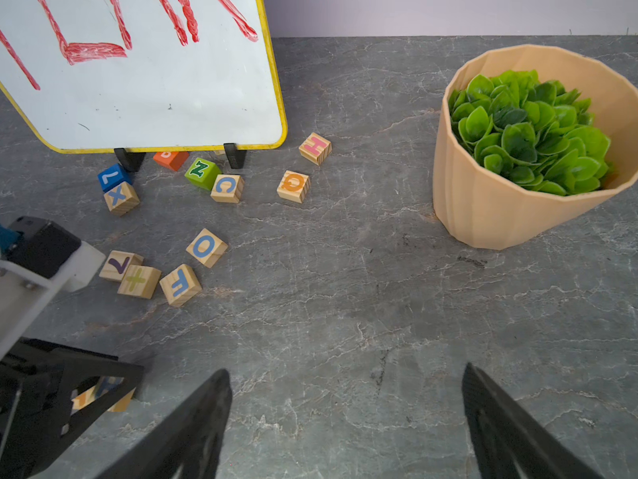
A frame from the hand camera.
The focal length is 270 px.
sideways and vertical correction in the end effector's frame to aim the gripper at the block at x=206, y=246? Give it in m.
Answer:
0.153 m left, 0.055 m down.
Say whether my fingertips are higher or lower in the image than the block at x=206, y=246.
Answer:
Lower.
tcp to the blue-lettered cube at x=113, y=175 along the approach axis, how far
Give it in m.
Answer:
0.276 m.
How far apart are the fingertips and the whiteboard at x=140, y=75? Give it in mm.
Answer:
369 mm.
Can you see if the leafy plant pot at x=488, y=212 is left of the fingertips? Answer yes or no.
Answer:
No.
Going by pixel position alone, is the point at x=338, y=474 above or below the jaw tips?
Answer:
Below.
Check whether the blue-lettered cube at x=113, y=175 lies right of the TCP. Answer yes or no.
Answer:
No.
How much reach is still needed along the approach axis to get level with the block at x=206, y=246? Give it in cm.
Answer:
19.2 cm.
